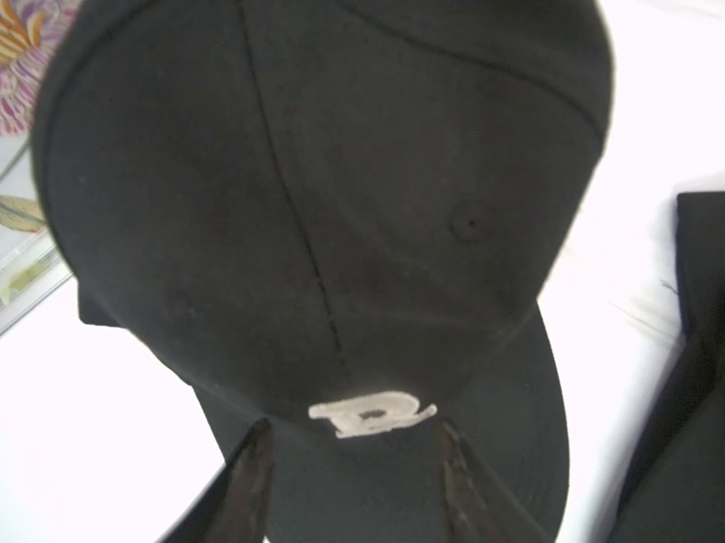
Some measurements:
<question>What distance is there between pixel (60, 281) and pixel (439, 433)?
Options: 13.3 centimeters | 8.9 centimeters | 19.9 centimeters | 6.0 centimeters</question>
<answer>19.9 centimeters</answer>
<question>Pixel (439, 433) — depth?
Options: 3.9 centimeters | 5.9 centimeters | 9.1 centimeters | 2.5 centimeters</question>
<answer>9.1 centimeters</answer>
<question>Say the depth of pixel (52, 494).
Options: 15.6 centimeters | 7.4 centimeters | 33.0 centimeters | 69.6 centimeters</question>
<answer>15.6 centimeters</answer>
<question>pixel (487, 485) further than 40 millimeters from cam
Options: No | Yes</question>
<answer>Yes</answer>
